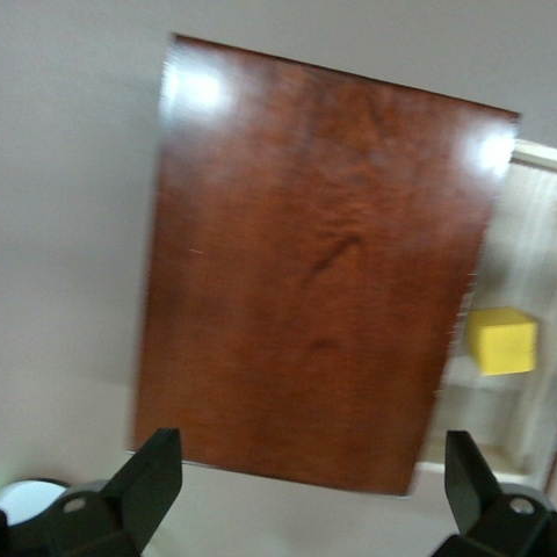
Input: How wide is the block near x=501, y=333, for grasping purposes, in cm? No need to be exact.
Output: 6 centimetres
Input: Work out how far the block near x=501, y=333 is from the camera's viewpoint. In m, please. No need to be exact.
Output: 0.42 metres
